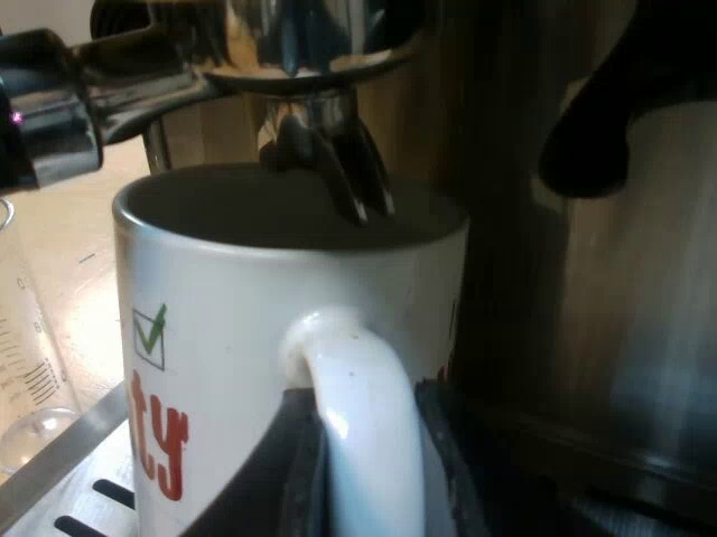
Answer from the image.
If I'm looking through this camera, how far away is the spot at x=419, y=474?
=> 9.6 cm
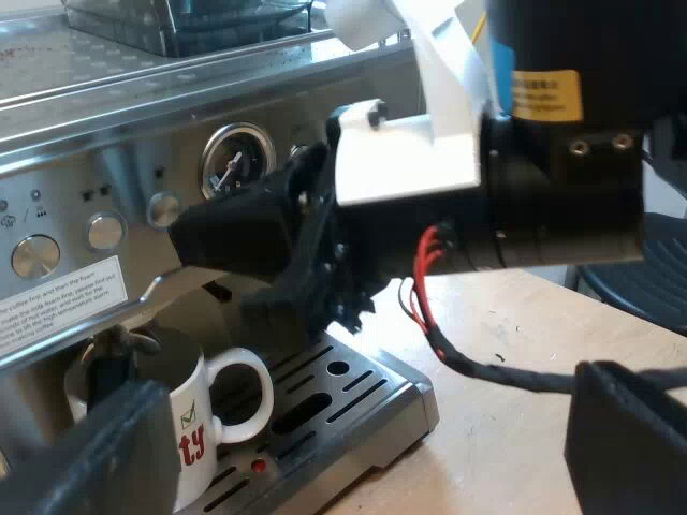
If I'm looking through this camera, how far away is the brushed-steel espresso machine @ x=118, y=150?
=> 27.5 cm
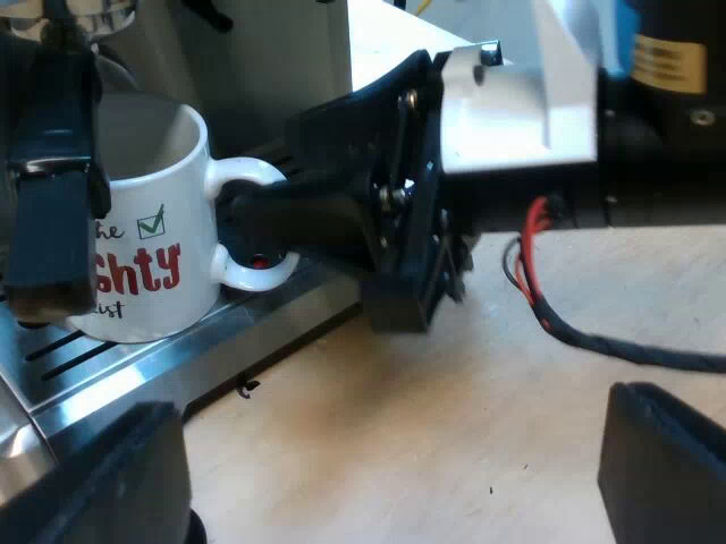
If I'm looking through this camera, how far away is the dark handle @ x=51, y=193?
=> 19.5 cm
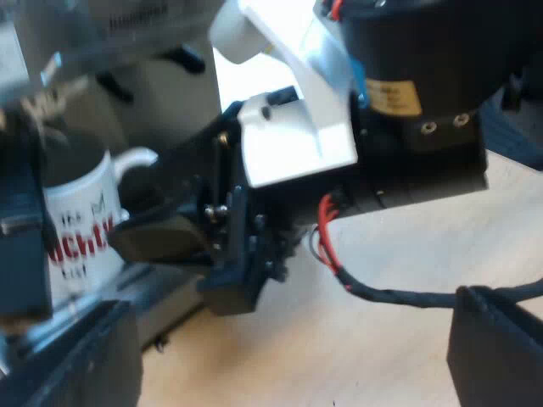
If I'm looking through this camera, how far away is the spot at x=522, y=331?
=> 9.2 cm
